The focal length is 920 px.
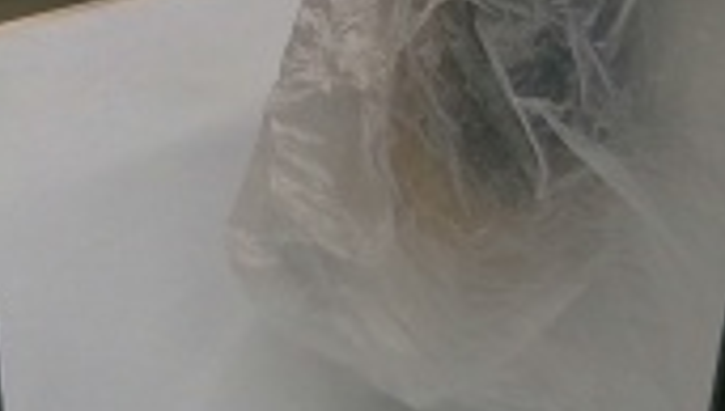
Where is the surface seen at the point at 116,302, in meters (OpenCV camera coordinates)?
(-0.077, 0.030, 0.278)

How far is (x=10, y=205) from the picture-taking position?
327mm

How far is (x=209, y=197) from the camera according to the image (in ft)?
1.114

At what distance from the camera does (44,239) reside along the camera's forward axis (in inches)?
12.14

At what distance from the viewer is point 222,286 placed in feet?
0.947

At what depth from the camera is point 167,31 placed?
19.55 inches

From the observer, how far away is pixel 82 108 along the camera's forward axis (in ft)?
1.326

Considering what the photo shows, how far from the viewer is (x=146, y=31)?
1.626 feet

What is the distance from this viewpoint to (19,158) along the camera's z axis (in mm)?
360

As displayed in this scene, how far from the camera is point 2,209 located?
1.063ft
